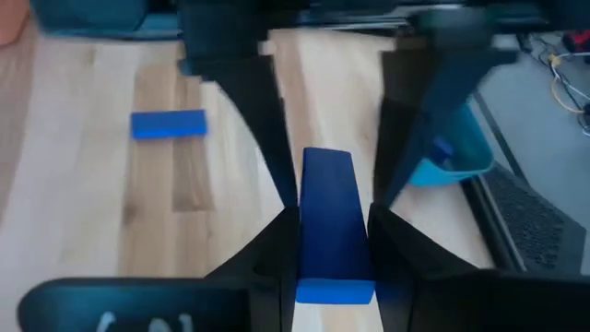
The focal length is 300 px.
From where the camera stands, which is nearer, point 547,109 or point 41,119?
point 41,119

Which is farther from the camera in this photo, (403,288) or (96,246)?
(96,246)

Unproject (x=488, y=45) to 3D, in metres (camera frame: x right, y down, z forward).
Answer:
(0.066, -0.044, 0.104)

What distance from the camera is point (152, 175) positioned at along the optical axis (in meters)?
0.298

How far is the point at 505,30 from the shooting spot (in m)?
0.111

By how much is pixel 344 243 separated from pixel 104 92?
34.5 cm

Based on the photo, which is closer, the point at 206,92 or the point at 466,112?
the point at 206,92

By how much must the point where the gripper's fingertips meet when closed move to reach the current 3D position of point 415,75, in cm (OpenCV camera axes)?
(3.7, -5.7, 1.2)

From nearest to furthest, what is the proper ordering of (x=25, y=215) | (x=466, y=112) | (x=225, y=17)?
(x=225, y=17) < (x=25, y=215) < (x=466, y=112)

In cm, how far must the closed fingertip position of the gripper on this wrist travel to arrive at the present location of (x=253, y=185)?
22.2

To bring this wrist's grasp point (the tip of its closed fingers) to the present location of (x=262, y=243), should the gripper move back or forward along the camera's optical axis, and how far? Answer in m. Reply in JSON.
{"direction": "back", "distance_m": 0.034}

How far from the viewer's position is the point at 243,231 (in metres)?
0.295

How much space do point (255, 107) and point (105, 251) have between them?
0.229 meters

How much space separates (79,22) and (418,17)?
0.112 meters

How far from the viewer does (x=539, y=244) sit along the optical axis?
73.2 centimetres

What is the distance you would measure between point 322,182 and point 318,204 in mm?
12

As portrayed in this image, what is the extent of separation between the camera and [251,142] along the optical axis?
13.67 inches

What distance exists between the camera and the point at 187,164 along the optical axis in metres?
0.314

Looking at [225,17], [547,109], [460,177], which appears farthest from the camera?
[547,109]

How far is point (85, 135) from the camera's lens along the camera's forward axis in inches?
11.79

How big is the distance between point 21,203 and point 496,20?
356 mm

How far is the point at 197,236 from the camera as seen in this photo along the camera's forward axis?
28.2 centimetres

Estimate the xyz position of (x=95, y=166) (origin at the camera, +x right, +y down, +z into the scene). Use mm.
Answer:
(-198, -2, 287)

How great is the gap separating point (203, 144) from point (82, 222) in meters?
0.133

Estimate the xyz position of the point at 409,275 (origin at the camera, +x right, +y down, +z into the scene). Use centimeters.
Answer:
(2.3, 2.2, 6.2)

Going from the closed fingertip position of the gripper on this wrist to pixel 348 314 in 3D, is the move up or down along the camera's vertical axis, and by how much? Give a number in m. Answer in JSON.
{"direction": "down", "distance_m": 0.120}

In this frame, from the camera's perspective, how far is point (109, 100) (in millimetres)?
324
